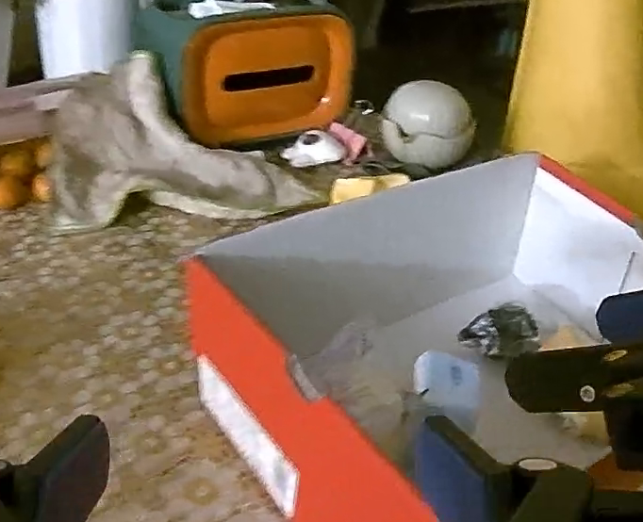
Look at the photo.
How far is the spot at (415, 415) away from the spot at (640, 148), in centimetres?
About 51.3 centimetres apart.

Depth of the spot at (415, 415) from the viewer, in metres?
Close to 0.340 metres.

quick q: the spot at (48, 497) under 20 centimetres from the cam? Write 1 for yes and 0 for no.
1

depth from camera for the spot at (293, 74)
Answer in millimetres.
Its depth is about 681 millimetres.

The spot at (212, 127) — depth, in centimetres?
Looks like 66.1 centimetres.

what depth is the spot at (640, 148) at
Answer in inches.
27.8 inches.

